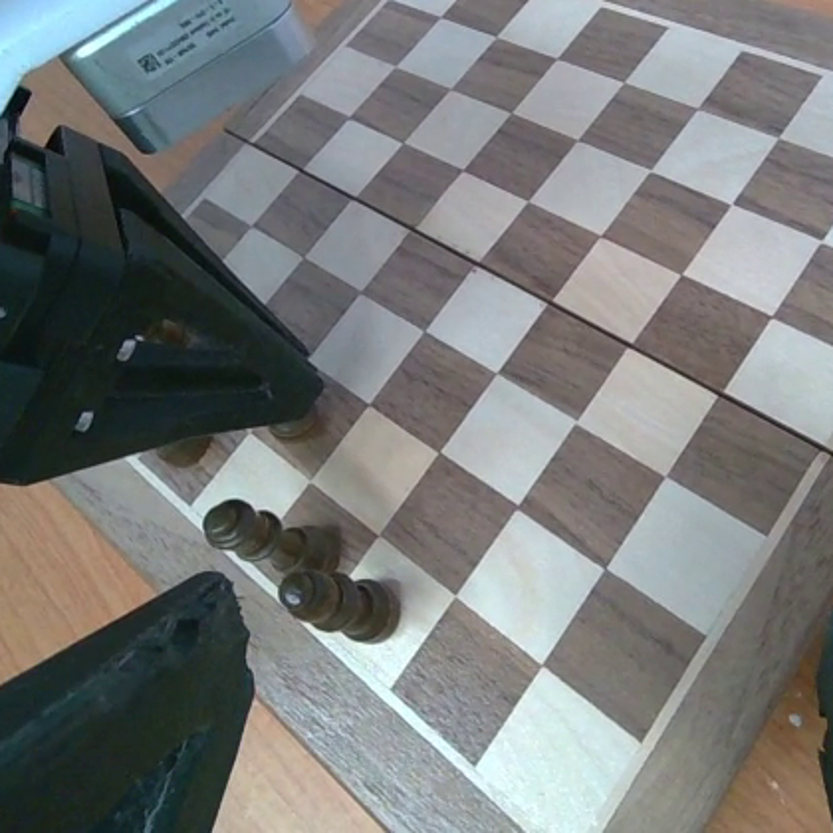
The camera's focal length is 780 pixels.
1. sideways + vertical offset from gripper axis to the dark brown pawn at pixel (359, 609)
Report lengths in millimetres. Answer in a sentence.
Go 47 millimetres to the left and 80 millimetres down.
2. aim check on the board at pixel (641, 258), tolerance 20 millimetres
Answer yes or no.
No
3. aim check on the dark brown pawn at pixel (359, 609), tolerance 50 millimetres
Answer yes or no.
No
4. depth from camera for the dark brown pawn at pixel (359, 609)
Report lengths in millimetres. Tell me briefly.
Estimated at 203 millimetres.
